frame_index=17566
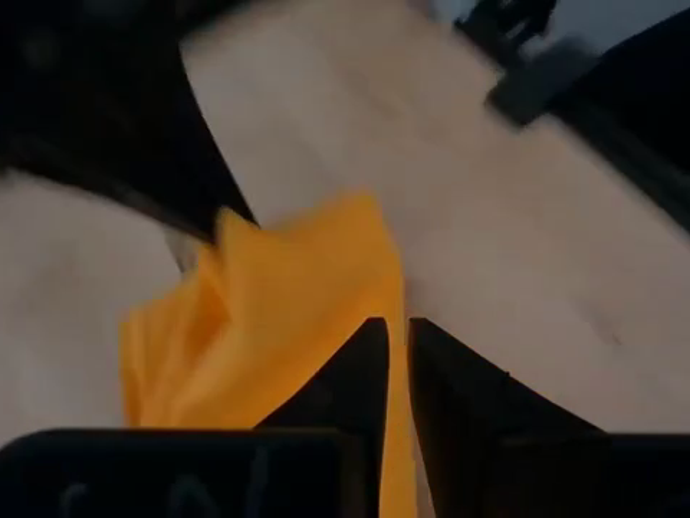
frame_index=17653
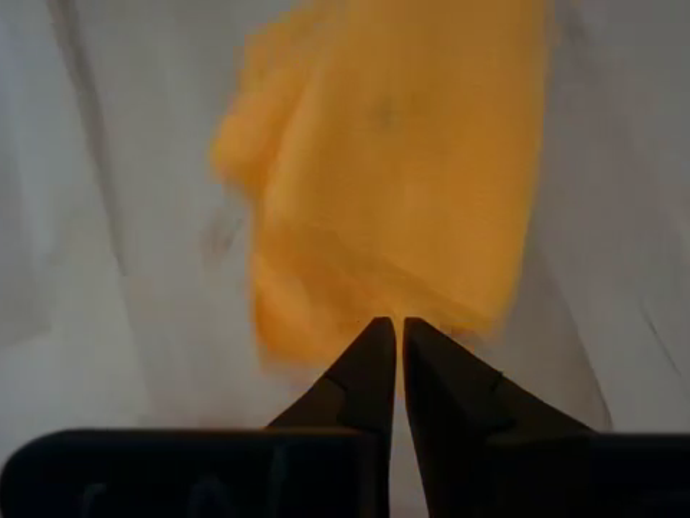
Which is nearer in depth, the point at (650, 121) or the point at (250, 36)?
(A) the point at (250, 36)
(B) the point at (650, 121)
(B)
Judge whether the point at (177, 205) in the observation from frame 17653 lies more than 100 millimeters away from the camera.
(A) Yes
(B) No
(A)
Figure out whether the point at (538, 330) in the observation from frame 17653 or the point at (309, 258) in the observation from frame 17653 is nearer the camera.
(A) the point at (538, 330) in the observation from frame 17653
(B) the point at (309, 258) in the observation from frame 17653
(B)
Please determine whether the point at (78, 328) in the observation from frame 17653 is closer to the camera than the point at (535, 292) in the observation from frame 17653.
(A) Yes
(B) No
(B)
